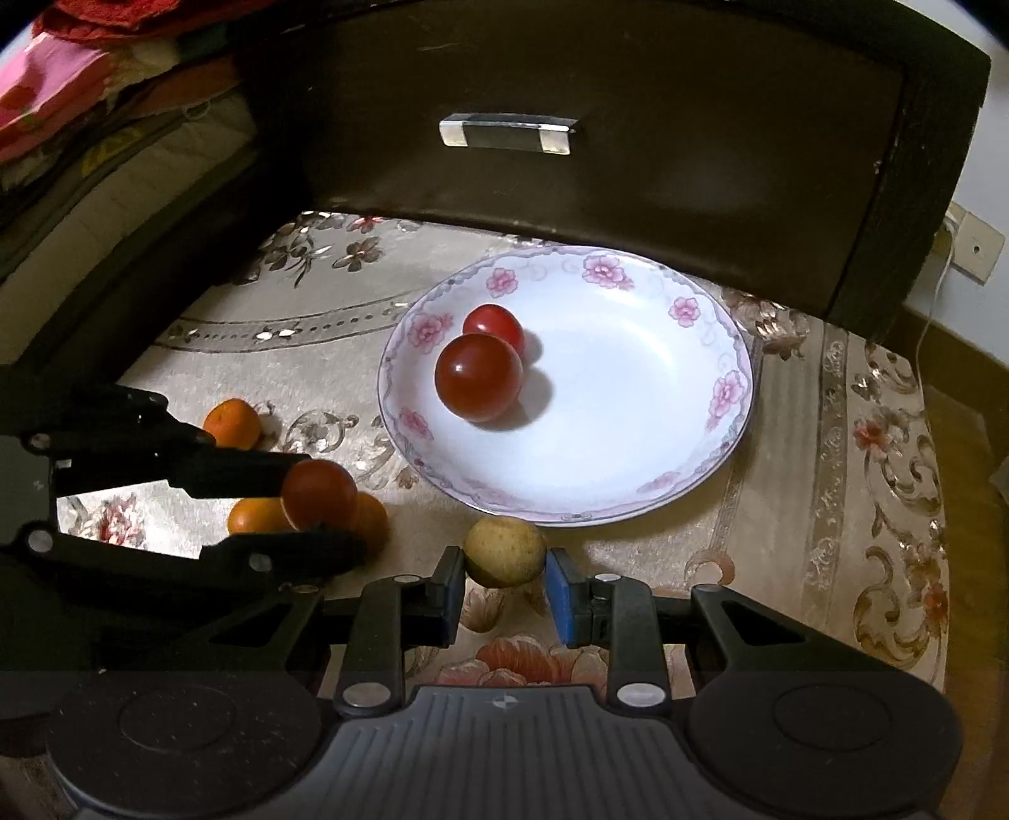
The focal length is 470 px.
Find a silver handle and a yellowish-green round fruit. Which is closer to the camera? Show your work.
Silver handle: at (507, 132), depth: about 24.1 cm
Yellowish-green round fruit: at (504, 550), depth: about 14.2 cm
Compare the depths: 14.2 < 24.1
Answer: yellowish-green round fruit
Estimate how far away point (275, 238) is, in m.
0.380
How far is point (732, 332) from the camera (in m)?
0.214
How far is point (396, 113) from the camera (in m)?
0.272
